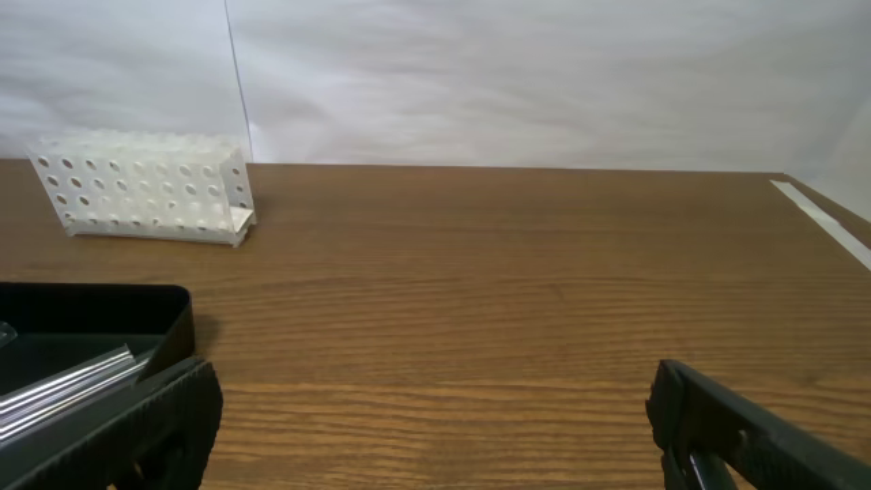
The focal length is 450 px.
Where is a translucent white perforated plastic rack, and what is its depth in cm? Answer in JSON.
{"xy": [138, 184], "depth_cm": 42.4}
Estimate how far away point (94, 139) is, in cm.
42.7
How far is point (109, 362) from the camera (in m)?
0.310
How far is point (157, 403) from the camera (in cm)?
8.0
